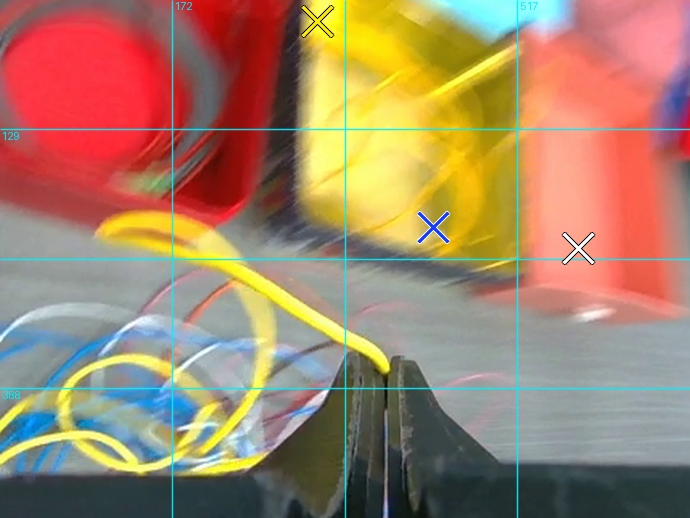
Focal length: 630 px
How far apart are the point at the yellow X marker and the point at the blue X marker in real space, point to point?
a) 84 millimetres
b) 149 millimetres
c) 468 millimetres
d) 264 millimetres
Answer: b
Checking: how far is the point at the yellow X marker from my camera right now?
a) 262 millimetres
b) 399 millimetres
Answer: b
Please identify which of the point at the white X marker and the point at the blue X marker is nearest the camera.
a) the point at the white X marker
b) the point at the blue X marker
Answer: b
